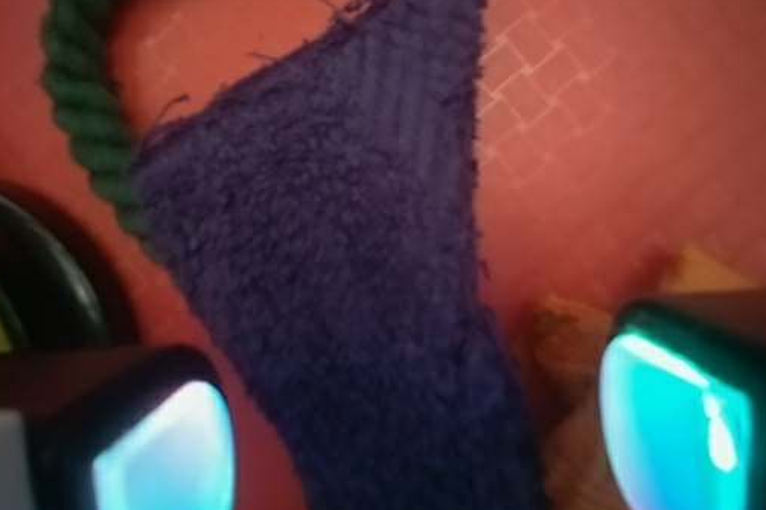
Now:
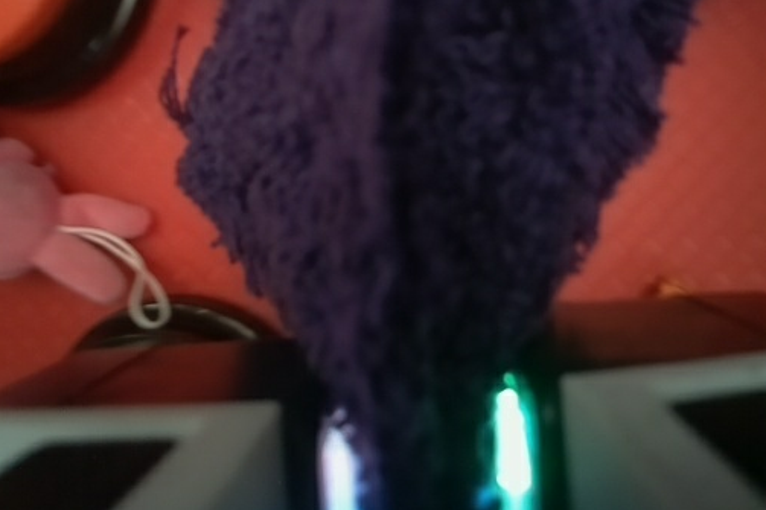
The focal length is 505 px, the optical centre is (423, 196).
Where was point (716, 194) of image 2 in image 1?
[765, 123]
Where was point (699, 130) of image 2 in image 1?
[747, 25]
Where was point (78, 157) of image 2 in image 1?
out of view
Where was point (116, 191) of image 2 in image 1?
out of view
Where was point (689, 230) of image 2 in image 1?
[720, 172]
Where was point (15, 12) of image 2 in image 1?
out of view
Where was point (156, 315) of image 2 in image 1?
out of view
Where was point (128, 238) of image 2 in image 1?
out of view
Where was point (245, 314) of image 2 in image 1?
[56, 214]
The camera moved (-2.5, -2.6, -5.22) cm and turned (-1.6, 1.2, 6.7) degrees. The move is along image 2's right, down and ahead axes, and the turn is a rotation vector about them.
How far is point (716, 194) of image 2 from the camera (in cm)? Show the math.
In image 1: (765, 123)
Lens distortion: too large to triangulate
Depth: about 15.6 cm
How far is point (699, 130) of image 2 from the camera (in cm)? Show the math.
In image 1: (747, 25)
Lens distortion: too large to triangulate
Depth: about 15.5 cm
